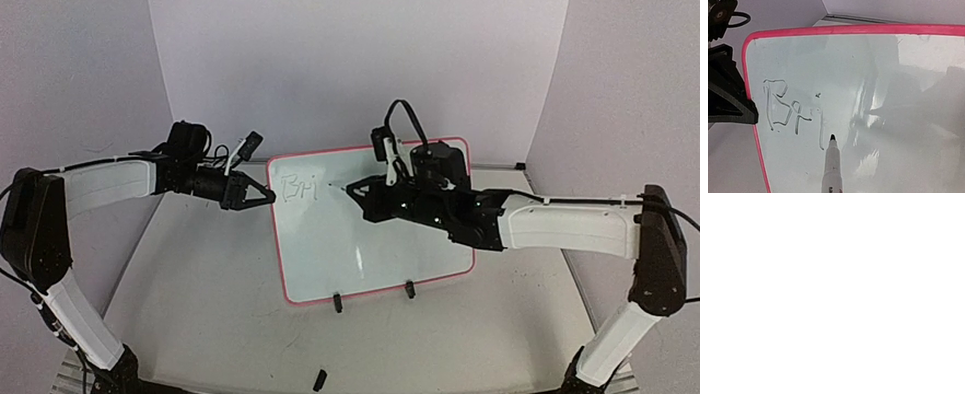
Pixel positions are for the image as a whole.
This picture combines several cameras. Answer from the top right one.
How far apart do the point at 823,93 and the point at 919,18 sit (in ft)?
1.70

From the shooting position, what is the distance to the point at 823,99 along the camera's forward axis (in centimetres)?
17.2

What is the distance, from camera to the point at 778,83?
192mm

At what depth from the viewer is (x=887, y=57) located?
0.14 metres

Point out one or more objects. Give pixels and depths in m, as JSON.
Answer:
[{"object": "marker", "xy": [833, 181], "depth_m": 0.112}]

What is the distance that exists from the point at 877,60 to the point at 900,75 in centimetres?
1.7

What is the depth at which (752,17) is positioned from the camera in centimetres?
63.6

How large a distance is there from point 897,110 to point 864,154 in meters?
0.04

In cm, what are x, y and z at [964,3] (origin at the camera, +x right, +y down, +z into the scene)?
(29.5, -21.2, 46.2)

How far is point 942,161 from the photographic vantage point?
0.448 ft

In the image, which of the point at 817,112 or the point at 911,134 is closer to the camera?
the point at 911,134

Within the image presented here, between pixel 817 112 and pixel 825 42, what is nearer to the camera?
pixel 825 42

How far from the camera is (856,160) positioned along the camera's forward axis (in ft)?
0.57

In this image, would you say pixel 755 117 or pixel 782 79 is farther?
pixel 755 117

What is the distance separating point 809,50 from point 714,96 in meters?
0.13

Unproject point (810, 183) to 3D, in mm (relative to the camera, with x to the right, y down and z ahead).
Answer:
(-24, 80, 209)

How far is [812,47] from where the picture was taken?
163mm

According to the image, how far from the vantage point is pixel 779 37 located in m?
0.18
